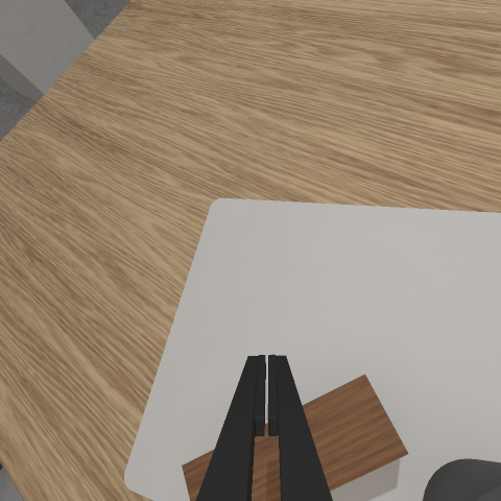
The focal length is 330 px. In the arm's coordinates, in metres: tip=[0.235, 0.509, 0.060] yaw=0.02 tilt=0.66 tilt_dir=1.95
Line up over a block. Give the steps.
Block: at (337, 436)
Spot straight below the gripper: (318, 379)
Offset right in the picture ≈ 0.012 m
Offset up in the picture ≈ -0.027 m
Picture right, in the arm's axes = (cos(yaw), sin(yaw)) = (cos(0.02), sin(0.02)) = (1.000, 0.020)
Picture up, in the arm's axes = (-sin(yaw), cos(yaw)) = (-0.020, 1.000)
Move = offset right * picture right + offset up * picture up = 0.012 * (1.000, 0.020) + (-0.027) * (-0.020, 1.000) = (0.013, -0.027) m
Goal = tip + move = (0.235, 0.509) + (0.013, -0.027) = (0.248, 0.482) m
Length of the move = sqrt(0.013^2 + (-0.027)^2) = 0.030 m
Lined up before the move (within 0.02 m)? 0.030 >= 0.02, so no
